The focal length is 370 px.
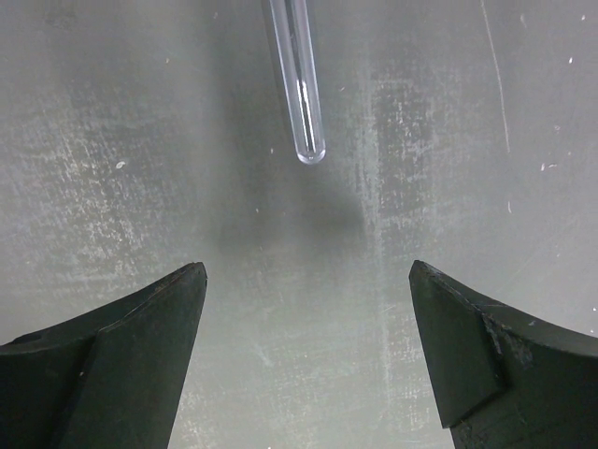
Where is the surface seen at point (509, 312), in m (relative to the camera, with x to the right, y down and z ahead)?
(0.052, 0.022, 0.091)

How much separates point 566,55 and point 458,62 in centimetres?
5.1

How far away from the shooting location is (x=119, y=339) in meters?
0.08

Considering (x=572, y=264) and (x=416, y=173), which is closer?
(x=416, y=173)

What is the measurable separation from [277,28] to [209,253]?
0.328 ft

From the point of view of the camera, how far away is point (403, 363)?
0.21 m

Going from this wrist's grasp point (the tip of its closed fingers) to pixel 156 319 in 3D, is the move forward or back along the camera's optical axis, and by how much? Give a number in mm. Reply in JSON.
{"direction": "back", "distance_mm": 47}

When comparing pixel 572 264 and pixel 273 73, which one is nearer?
pixel 273 73

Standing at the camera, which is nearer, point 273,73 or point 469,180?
point 273,73

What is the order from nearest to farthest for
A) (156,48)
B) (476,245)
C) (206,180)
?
(156,48) → (206,180) → (476,245)

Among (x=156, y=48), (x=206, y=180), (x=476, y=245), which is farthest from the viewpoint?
(x=476, y=245)

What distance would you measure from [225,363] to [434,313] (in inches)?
4.80

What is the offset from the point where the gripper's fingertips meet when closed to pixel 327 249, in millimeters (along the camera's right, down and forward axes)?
(11, -7, 28)

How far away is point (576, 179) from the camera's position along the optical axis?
0.18 metres

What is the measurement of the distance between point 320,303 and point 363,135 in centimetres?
8.6

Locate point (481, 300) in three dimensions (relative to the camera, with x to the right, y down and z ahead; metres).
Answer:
(0.049, 0.021, 0.099)

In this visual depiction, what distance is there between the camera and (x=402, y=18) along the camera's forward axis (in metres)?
0.14

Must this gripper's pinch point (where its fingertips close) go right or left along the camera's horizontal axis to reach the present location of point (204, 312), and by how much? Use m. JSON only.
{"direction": "left", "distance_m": 0.051}

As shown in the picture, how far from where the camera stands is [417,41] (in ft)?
0.49

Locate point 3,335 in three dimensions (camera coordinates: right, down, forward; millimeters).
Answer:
(-142, 52, 171)

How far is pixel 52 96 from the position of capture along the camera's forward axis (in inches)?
5.45

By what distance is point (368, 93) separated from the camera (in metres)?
0.15

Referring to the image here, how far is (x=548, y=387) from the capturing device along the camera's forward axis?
63mm

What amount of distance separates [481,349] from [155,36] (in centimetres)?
14.9

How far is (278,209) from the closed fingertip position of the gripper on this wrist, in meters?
0.03

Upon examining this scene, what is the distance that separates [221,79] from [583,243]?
0.20 metres

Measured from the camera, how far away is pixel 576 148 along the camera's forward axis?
0.18 meters
